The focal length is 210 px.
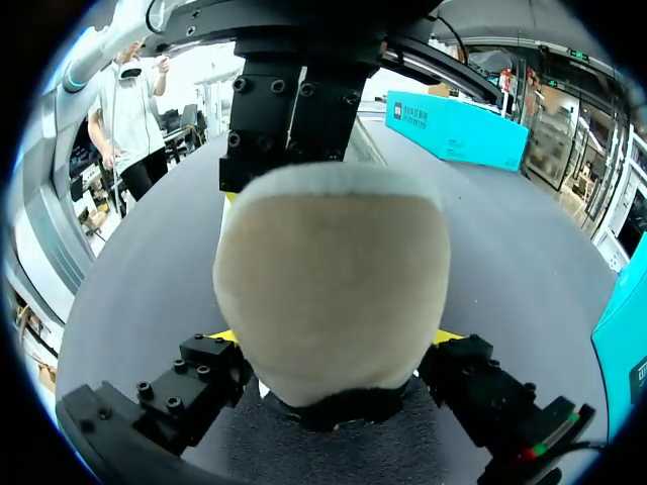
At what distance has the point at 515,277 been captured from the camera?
159 millimetres

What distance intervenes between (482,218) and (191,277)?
1.112 ft

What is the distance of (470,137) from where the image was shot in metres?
0.35

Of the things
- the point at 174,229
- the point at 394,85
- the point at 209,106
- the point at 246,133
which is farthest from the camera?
the point at 394,85

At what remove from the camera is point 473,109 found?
0.992ft

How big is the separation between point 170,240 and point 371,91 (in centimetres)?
430.3

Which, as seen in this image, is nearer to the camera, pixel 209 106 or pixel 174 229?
pixel 174 229

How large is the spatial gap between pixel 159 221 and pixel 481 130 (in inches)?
25.01

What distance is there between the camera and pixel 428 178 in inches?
12.25

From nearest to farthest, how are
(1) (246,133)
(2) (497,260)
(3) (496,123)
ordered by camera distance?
(1) (246,133), (2) (497,260), (3) (496,123)

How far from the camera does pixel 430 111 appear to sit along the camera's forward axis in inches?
14.82

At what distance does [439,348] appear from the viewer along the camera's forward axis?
0.07 metres

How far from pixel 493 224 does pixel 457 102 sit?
27.0 cm

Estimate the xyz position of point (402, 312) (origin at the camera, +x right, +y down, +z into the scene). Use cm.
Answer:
(1.6, 1.6, 5.0)

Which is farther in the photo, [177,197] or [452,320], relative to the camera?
[177,197]

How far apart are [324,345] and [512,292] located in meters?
0.19

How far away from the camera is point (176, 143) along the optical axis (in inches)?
48.36

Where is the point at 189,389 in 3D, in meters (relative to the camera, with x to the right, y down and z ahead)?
(-0.046, 0.044, 0.043)

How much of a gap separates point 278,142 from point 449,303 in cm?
15.5

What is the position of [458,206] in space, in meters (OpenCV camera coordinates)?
(0.162, -0.057, 0.249)

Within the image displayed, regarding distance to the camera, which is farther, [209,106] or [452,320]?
[209,106]

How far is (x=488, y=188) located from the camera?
12.04 inches

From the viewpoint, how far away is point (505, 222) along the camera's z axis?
0.23 meters
